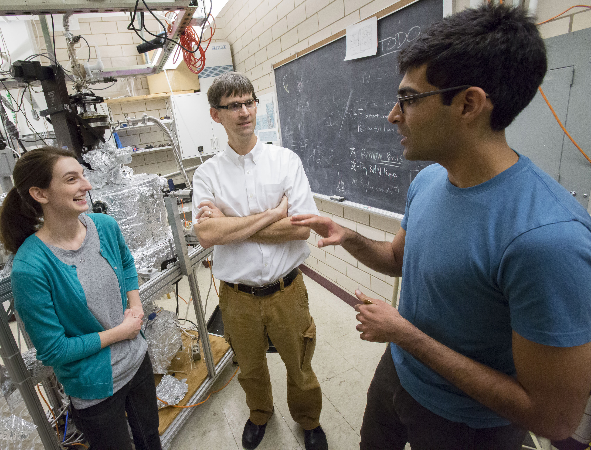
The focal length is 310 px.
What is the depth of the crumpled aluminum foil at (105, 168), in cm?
154.9
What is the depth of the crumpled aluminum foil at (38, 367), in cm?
111.8
